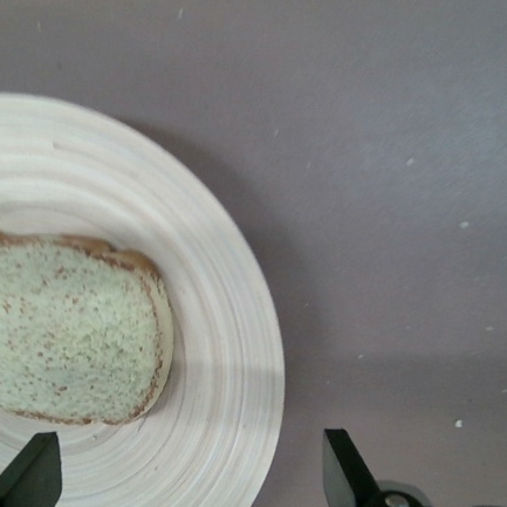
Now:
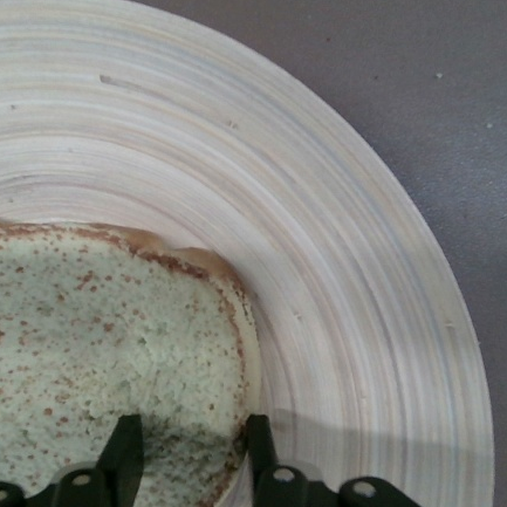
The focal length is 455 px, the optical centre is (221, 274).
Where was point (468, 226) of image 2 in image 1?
[297, 230]
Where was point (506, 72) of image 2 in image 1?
[318, 130]
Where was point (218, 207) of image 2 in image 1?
[131, 224]
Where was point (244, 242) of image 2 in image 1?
[147, 245]
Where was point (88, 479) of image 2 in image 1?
on the gripper
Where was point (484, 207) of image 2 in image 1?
[306, 218]
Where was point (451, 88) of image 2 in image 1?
[284, 140]
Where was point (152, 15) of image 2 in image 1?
[81, 111]
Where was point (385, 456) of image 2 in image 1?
[234, 378]
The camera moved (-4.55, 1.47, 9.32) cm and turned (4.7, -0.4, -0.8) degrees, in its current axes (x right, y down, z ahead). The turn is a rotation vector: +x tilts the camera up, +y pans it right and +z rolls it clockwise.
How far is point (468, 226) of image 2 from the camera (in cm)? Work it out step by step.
In image 1: (297, 230)
Lens distortion: small
Without the rotation = (297, 230) rotated by (-4.7, 0.4, 0.8) degrees = (300, 269)
Parallax in x = 300 − 468 = -168 px
Pixels from centre = 300 − 221 = 79 px
Depth = (focal length × move right − pixels from centre × move ahead) ÷ parallax = (455 × (-4.55) − 79 × 9.32) ÷ (-168) = (-2070.25 − 736.28) ÷ (-168) = -2806.53 ÷ (-168) = 16.7 cm
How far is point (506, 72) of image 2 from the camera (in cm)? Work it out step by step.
In image 1: (318, 130)
Lens distortion: small
Without the rotation = (318, 130) rotated by (-4.7, 0.4, 0.8) degrees = (321, 171)
Parallax in x = 321 − 506 = -185 px
Pixels from centre = 321 − 221 = 100 px
Depth = (focal length × move right − pixels from centre × move ahead) ÷ parallax = (455 × (-4.55) − 100 × 9.32) ÷ (-185) = (-2070.25 − 932) ÷ (-185) = -3002.25 ÷ (-185) = 16.2 cm
